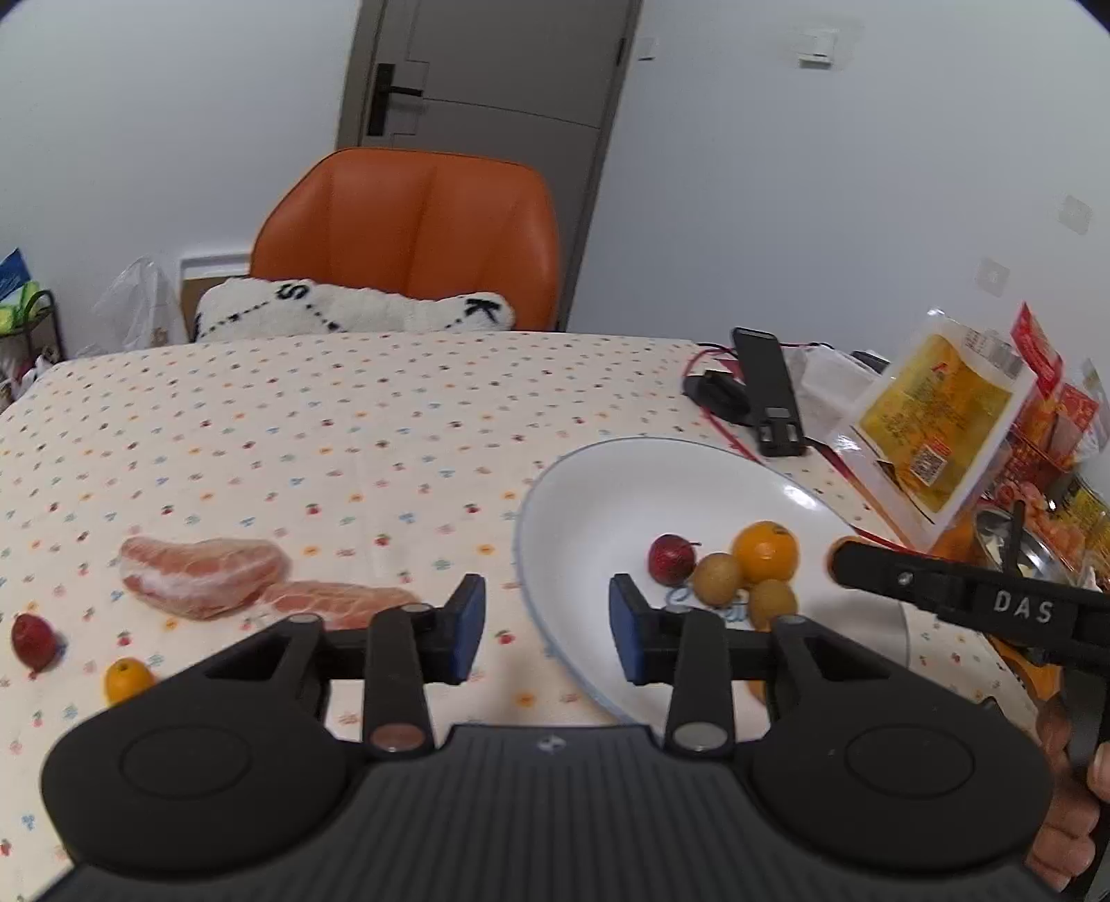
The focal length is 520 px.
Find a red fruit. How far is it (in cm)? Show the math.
Location: (672, 558)
Edges: (659, 583), (682, 537)
Apparent span = √((682 − 659)² + (583 − 537)²) = 51 px
Physical span ≈ 2.5 cm
Distance = focal length × physical span ÷ apparent span = 520 × 2.5 ÷ 51 = 25.5 cm
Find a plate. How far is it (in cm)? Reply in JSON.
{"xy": [595, 512], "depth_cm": 26.9}
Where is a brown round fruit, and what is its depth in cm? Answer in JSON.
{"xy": [714, 581], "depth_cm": 23.5}
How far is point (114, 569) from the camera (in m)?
0.183
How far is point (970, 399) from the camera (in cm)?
29.7
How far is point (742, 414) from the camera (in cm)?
43.8
